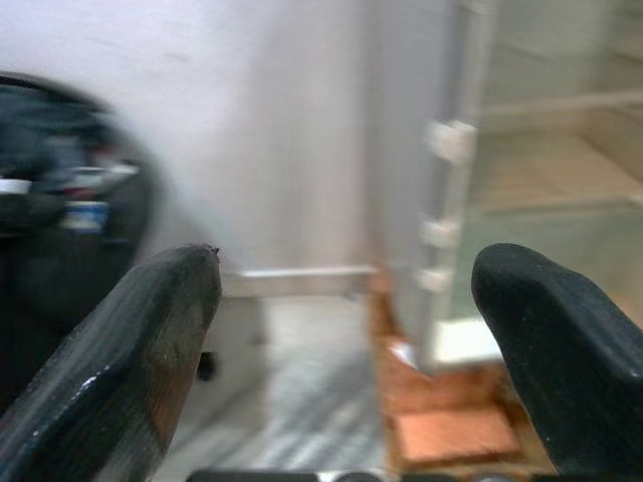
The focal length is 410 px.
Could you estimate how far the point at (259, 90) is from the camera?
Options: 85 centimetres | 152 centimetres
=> 85 centimetres
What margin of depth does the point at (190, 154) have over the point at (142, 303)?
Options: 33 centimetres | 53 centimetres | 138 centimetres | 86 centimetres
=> 86 centimetres
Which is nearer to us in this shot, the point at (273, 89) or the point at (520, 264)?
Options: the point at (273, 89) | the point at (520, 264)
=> the point at (520, 264)
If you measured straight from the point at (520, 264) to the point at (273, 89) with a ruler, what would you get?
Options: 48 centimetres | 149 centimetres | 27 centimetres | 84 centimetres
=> 84 centimetres
